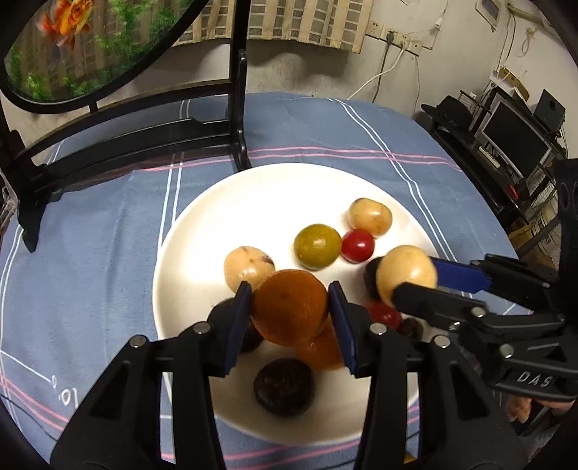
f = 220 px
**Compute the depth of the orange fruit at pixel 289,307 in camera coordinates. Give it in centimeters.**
Maybe 10.6 cm.

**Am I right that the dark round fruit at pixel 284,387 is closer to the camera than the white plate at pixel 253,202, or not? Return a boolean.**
true

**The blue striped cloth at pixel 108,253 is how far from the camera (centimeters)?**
I'd say 16.9 cm.

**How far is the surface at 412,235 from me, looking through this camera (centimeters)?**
The camera is 21.0 cm from the surface at 412,235.

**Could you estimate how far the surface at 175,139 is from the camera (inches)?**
About 8.9 in from the camera.

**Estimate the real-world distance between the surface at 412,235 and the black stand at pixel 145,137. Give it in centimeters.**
approx 32.5 cm

